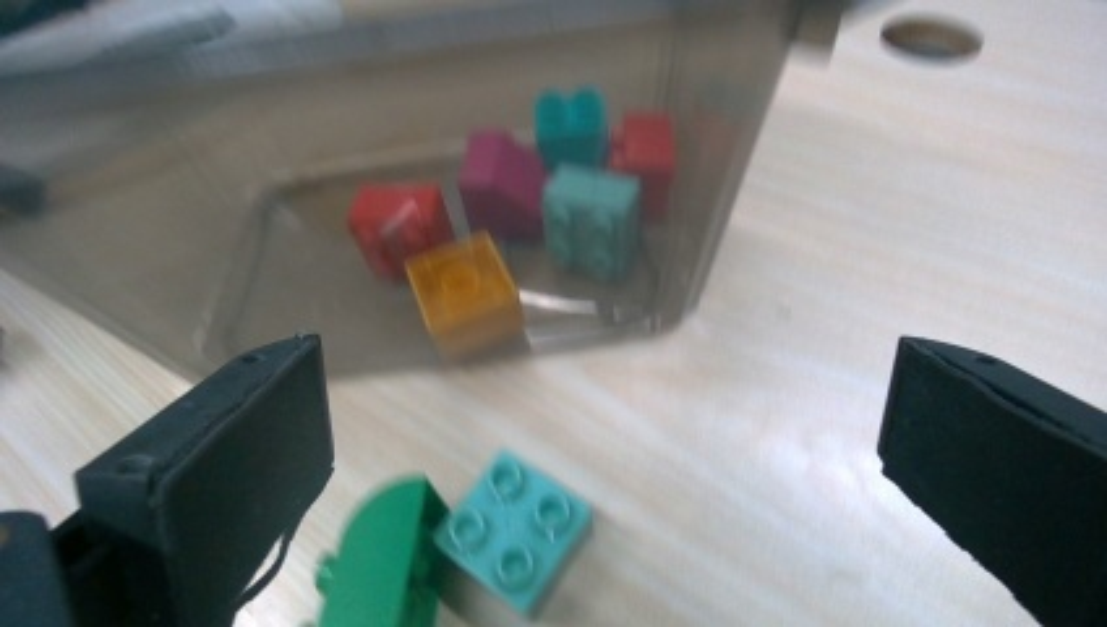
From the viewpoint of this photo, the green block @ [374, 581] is 5 inches away.
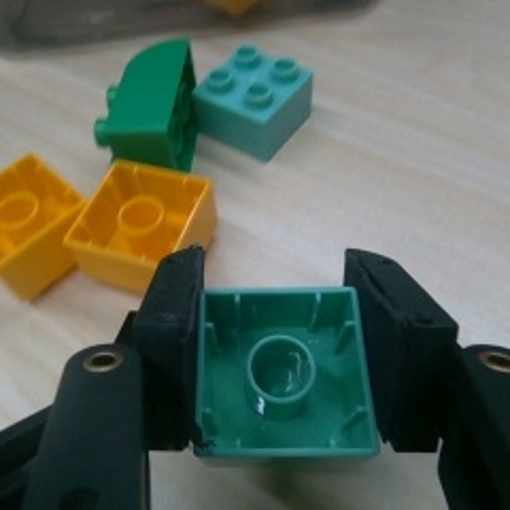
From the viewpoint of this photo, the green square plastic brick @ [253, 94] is 6 inches away.
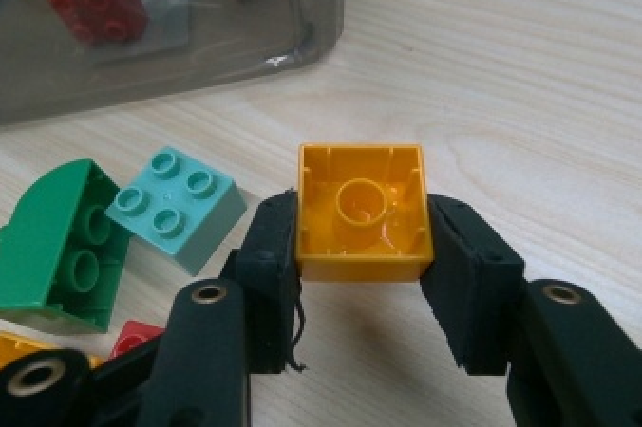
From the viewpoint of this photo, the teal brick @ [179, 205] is 5 inches away.
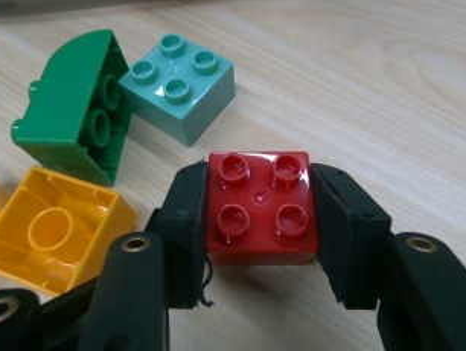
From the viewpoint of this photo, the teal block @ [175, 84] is 5 inches away.
